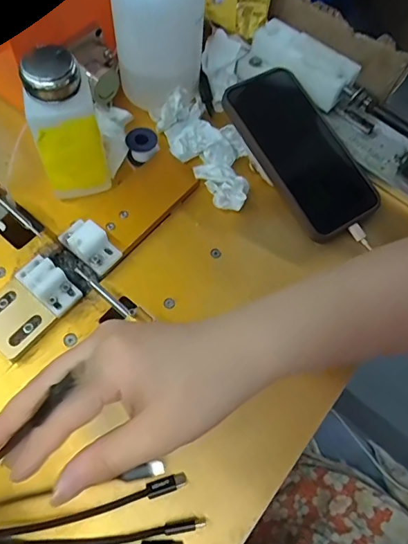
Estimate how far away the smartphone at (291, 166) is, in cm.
39.5
